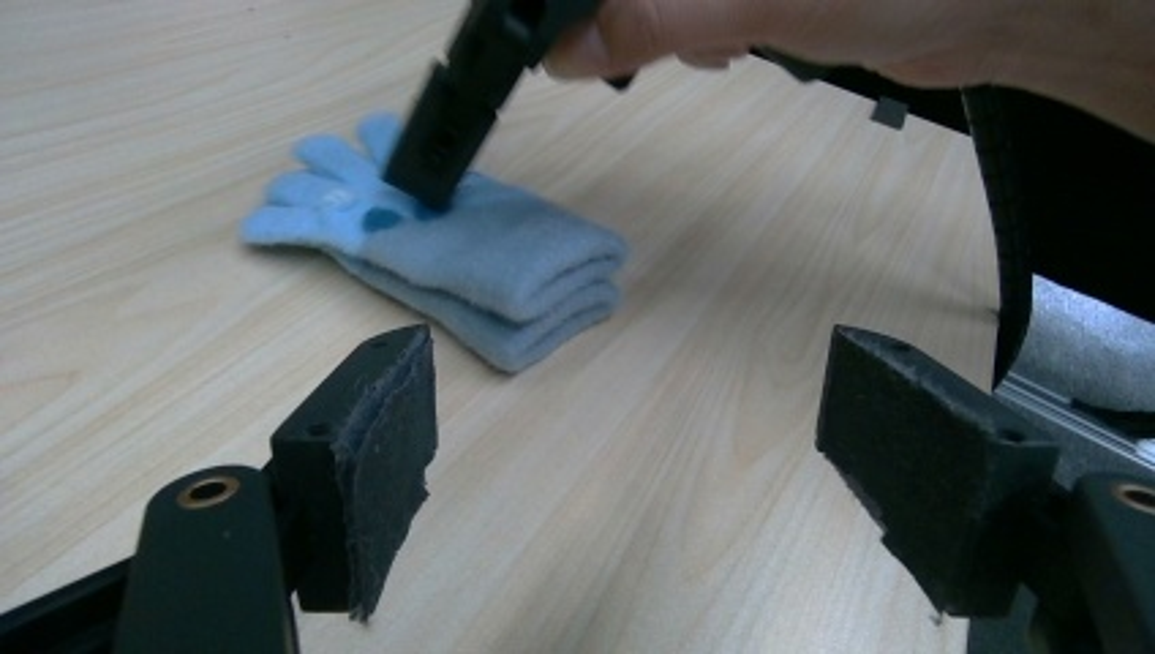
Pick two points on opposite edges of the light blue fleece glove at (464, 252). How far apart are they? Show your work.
Actual size ~ 12.7 cm
Edge pixels: (303, 171), (599, 321)
Size in the image = sqrt((599 - 303)**2 + (321 - 171)**2) = 332 px
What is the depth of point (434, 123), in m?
0.180
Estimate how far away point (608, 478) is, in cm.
16.8
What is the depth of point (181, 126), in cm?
25.8
